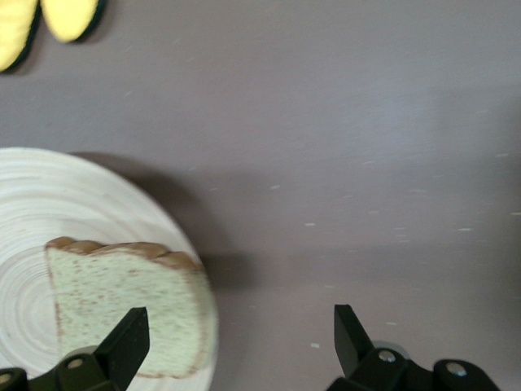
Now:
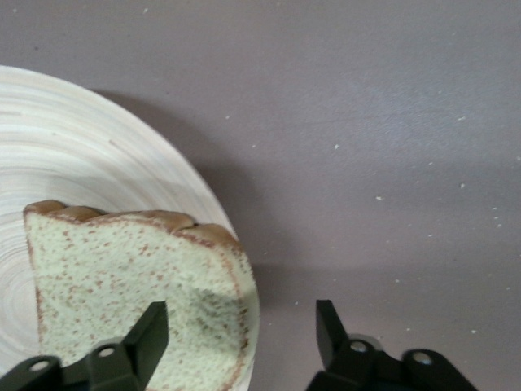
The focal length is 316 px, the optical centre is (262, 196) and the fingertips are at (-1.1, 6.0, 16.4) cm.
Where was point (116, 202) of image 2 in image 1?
[112, 236]
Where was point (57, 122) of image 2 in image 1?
[66, 182]
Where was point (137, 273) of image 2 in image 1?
[128, 289]
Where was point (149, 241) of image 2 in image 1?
[135, 266]
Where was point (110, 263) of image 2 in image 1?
[108, 282]
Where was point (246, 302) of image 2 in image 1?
[205, 307]
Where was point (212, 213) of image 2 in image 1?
[180, 243]
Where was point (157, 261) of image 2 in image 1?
[141, 279]
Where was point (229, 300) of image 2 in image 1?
[192, 306]
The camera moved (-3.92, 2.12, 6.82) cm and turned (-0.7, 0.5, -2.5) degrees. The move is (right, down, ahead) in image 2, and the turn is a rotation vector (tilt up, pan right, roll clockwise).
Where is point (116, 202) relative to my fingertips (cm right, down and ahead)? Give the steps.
In image 1: (112, 236)
Lens distortion: small
Corrected for the turn = (112, 236) rotated by (0.7, -0.5, 2.5) degrees = (107, 226)
Shift in y = 226 − 202 = 24 px
Pixels from centre = 226 − 196 = 30 px
Depth = (focal length × move down − pixels from centre × move ahead) ÷ shift = (316 × 2.12 − 30 × 6.82) ÷ 24 = (669.92 − 204.6) ÷ 24 = 465.32 ÷ 24 = 19.4 cm
Right of the camera = (x − centre x) × depth ÷ focal length = (116 − 262) × 19.4 ÷ 316 = -9.0 cm
Down from the camera = (y − centre y) × depth ÷ focal length = (202 − 196) × 19.4 ÷ 316 = 0.4 cm
From the fingertips = (right, down, depth) − fingertips = (-9.0, 0.4, 19.4) − (-1.1, 6.0, 16.4) = (-7.9, -5.6, 3.0) cm
Is that point where the fingertips would close? no
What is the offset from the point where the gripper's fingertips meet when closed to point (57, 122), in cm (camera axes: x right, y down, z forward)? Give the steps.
In image 1: (66, 182)
Lens distortion: small
Corrected for the turn = (66, 182) rotated by (0.7, -0.5, 2.5) degrees = (63, 169)
Shift in y = 169 − 122 = 47 px
Pixels from centre = 169 − 196 = -27 px
Depth = (focal length × move down − pixels from centre × move ahead) ÷ shift = (316 × 2.12 − (-27) × 6.82) ÷ 47 = (669.92 − (-184.14)) ÷ 47 = 854.06 ÷ 47 = 18.2 cm
Right of the camera ≈ -12.0 cm
Down from the camera ≈ -4.3 cm
From the fingertips = (right, down, depth) − fingertips = (-12.0, -4.3, 18.2) − (-1.1, 6.0, 16.4) = (-10.9, -10.3, 1.8) cm
Is that point where the fingertips would close? no
